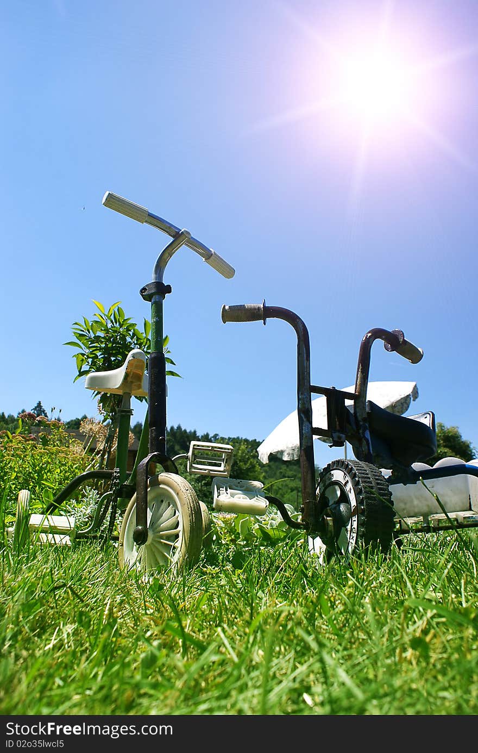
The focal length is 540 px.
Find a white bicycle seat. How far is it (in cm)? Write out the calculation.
Location: (122, 377)
Endpoints: (86, 387), (144, 371)
Span in the image = sqrt((144 - 86)**2 + (387 - 371)**2) = 60 px
True span ~ 13.9 cm
Distance from the camera = focal length * true span / span in the image = 540 * 13.9 / 60 = 125.1 cm
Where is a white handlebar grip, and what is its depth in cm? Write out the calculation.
Location: (125, 206)
Endpoints: (103, 197), (146, 217)
Span in the image = sqrt((146 - 103)**2 + (217 - 197)**2) = 47 px
True span ~ 9.9 cm
Distance from the camera = focal length * true span / span in the image = 540 * 9.9 / 47 = 113.7 cm
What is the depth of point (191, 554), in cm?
84.3
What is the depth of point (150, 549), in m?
0.917
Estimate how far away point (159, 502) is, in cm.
95.6
